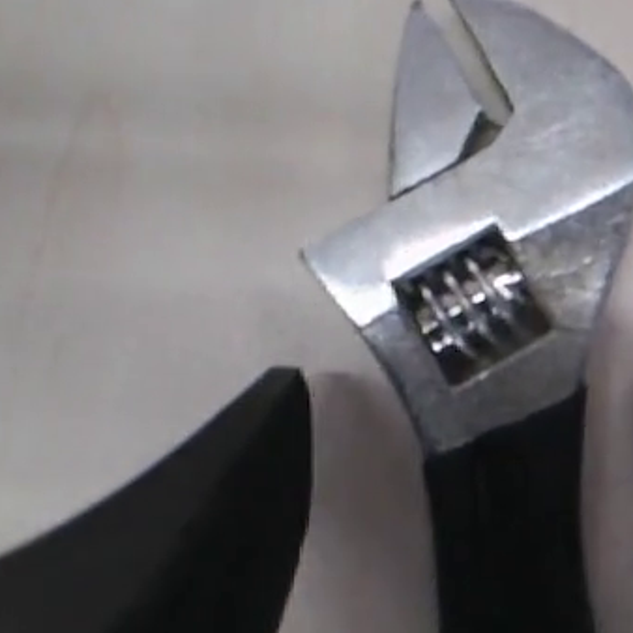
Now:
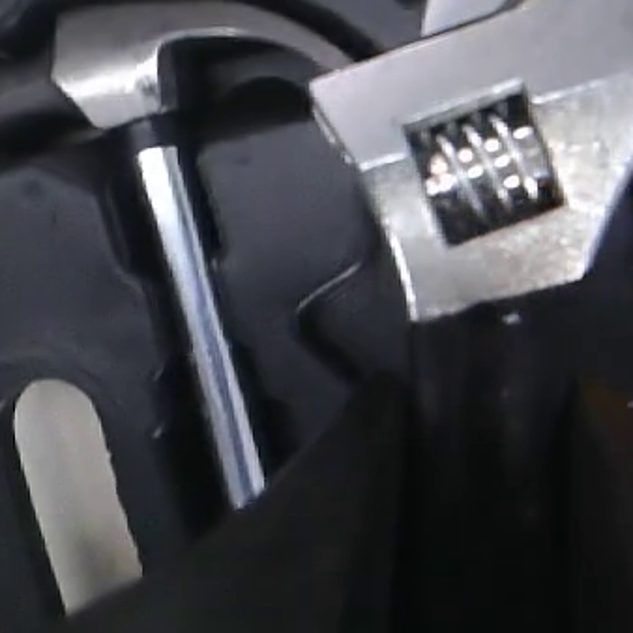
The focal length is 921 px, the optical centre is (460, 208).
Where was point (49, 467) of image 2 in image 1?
out of view
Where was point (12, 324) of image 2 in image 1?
out of view
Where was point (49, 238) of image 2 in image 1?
out of view
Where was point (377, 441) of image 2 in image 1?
on the gripper
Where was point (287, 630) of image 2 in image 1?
on the gripper
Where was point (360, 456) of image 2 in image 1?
on the gripper
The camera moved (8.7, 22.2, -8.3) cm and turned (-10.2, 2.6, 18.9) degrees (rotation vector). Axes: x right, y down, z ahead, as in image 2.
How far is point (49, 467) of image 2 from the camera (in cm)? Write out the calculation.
In image 1: out of view, so can't triangulate
Depth: about 22.7 cm
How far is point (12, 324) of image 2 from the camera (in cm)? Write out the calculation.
In image 1: out of view, so can't triangulate
Depth: about 20.1 cm
